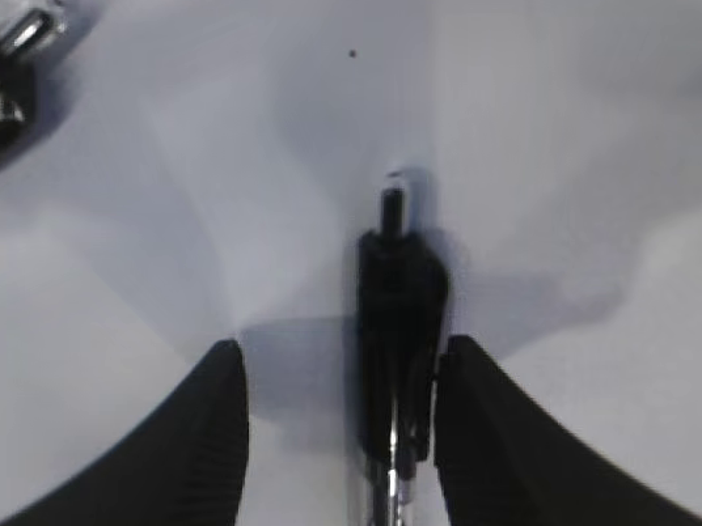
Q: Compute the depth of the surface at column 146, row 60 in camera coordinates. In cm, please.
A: 10.0 cm
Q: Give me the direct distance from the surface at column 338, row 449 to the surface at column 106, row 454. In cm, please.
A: 6.1 cm
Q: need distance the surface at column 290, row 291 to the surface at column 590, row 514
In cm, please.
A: 6.4 cm
